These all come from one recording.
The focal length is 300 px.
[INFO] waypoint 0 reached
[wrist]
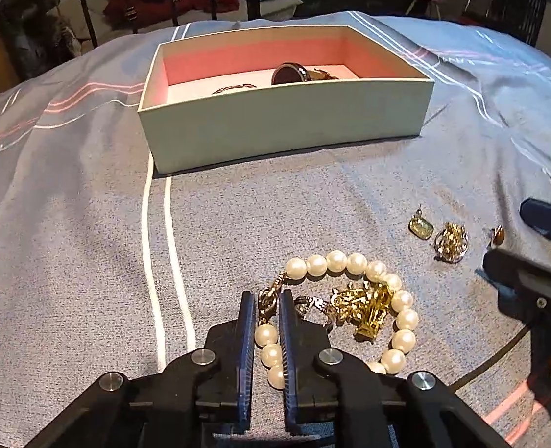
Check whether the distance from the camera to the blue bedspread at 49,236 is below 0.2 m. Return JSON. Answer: {"result": true}
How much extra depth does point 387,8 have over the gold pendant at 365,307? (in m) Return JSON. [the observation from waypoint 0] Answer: {"result_m": 2.030}
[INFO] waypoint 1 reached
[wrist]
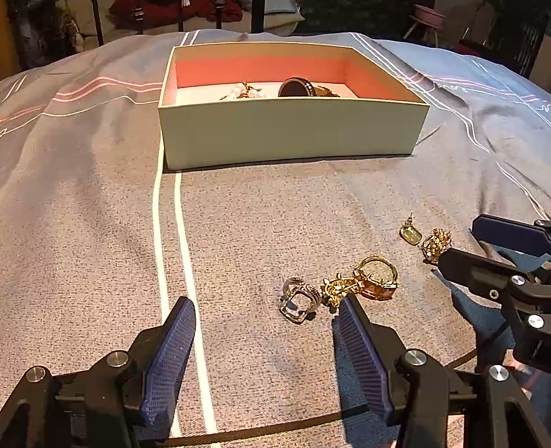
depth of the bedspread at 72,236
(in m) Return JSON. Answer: {"result_m": 0.143}
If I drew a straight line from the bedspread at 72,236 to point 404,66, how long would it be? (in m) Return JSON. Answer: {"result_m": 0.468}
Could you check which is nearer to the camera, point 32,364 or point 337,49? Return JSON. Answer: {"result": "point 32,364"}
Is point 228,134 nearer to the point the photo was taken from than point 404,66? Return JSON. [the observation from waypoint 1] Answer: {"result": true}
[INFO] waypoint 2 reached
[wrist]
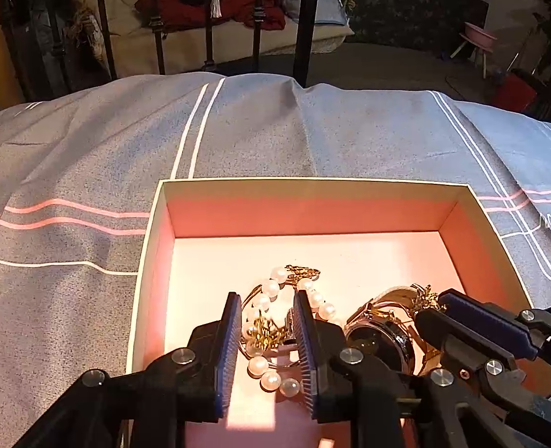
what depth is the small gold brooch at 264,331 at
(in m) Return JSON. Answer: {"result_m": 0.150}
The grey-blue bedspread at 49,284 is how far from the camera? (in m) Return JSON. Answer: {"result_m": 0.143}
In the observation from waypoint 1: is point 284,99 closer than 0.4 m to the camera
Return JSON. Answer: {"result": true}
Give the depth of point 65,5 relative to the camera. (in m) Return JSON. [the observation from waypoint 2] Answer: {"result_m": 1.129}
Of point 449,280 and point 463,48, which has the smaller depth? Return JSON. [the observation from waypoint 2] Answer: {"result": "point 449,280"}
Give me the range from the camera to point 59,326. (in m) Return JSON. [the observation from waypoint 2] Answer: {"result_m": 0.128}
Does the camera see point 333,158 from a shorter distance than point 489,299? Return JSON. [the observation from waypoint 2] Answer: {"result": false}
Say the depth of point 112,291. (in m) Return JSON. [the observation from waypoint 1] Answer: {"result_m": 0.126}
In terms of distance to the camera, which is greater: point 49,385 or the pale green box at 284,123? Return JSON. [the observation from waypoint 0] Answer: {"result": "pale green box at 284,123"}
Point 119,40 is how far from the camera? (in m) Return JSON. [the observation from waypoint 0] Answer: {"result_m": 0.365}
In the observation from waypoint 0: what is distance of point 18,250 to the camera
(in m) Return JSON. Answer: {"result_m": 0.138}
